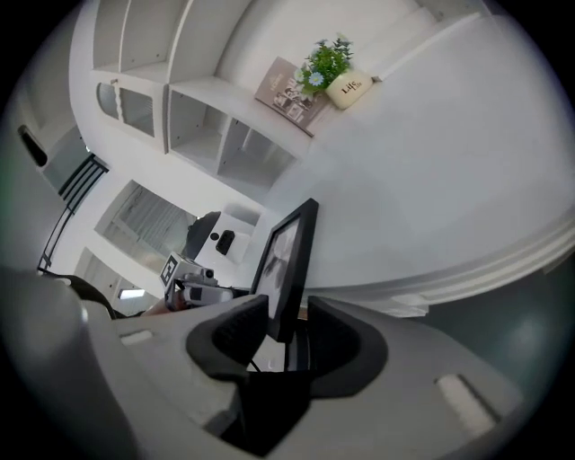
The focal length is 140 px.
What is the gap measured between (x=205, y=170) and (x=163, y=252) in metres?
4.531

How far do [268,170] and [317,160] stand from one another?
1.520 feet

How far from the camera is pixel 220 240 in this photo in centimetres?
80.1

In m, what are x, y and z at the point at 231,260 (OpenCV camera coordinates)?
(-0.354, 0.200, 0.802)

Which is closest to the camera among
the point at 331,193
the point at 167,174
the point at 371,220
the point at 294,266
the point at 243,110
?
the point at 371,220

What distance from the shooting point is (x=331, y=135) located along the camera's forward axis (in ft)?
0.930

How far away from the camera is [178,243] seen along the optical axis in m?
3.801

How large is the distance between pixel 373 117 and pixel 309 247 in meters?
0.227

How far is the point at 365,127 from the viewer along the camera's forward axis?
0.549 feet

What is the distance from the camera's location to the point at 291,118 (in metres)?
0.437

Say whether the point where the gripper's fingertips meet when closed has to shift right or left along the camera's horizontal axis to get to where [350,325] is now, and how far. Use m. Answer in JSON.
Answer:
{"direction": "right", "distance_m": 0.041}

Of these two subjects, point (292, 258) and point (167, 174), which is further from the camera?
point (167, 174)

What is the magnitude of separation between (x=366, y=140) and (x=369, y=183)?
0.088 m

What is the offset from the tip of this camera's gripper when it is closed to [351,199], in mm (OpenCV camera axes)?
(72, -83, 23)

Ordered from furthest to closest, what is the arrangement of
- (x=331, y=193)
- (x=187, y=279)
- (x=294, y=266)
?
(x=187, y=279) > (x=331, y=193) > (x=294, y=266)

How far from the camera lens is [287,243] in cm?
17.3

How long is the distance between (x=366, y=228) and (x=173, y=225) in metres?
4.835

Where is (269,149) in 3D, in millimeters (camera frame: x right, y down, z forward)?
(-94, -395, 616)

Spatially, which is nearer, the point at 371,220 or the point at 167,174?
the point at 371,220

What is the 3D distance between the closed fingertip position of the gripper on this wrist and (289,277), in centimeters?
2.3

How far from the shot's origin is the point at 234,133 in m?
0.408

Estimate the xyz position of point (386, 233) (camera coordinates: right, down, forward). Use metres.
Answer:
(0.068, 0.003, 0.082)

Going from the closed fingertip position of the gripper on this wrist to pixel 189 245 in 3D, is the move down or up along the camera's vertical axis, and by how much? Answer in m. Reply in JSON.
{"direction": "down", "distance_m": 0.049}

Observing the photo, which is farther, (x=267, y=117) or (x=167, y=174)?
(x=167, y=174)

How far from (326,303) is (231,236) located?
2.824 feet

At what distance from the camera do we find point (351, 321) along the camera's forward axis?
0.064 metres

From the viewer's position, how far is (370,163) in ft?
0.418
